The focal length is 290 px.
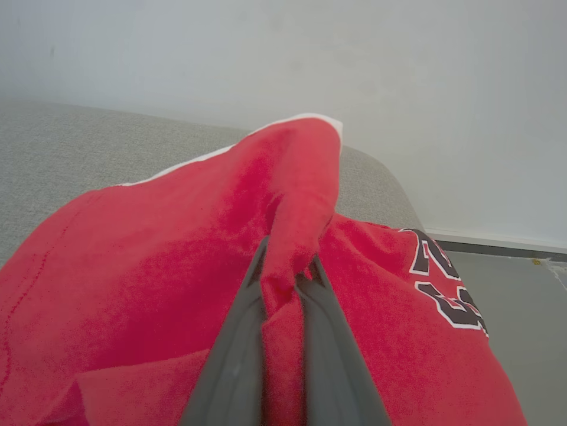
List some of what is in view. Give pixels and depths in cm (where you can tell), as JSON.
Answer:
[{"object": "pale wall", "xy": [449, 89], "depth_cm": 43.7}, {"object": "garment", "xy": [154, 284]}]

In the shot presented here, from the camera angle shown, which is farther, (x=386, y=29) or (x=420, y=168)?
(x=420, y=168)

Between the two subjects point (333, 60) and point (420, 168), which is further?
point (420, 168)

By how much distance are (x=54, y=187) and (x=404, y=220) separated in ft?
1.100

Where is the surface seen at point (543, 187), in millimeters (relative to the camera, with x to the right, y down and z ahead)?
(507, -51, 536)

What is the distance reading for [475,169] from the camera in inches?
20.55

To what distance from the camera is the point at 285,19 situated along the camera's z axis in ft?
1.278

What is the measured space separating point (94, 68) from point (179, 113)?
126mm

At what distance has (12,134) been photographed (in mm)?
285

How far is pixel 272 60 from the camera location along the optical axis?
420mm

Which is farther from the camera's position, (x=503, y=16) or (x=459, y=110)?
(x=459, y=110)

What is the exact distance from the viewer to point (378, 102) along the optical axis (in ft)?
1.490

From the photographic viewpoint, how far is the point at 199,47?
0.412m

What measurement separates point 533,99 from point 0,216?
657 mm

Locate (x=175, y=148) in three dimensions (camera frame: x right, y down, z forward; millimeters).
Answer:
(-117, -70, 324)

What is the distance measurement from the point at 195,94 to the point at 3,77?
28.3cm

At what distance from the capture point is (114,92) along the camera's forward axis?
1.483ft

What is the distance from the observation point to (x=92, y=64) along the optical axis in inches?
16.83
